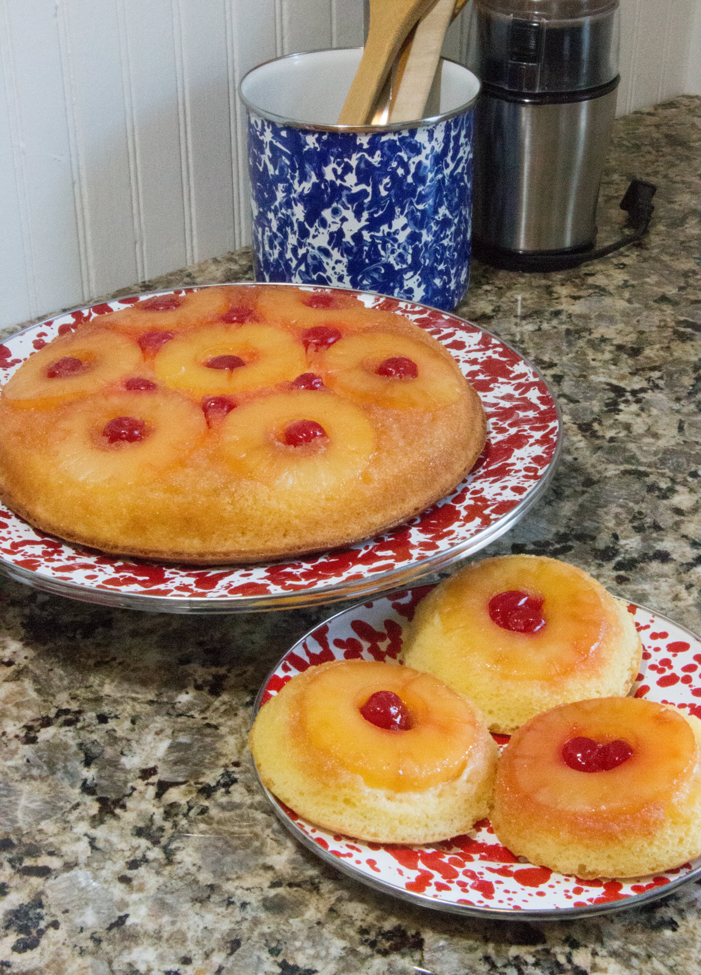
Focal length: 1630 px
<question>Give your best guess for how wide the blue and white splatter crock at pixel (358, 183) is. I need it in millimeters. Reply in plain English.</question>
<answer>The physical width of the blue and white splatter crock at pixel (358, 183) comes out to 184 millimeters.</answer>
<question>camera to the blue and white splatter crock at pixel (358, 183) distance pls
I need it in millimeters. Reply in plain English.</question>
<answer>From the lens, the blue and white splatter crock at pixel (358, 183) is about 1025 millimeters away.</answer>
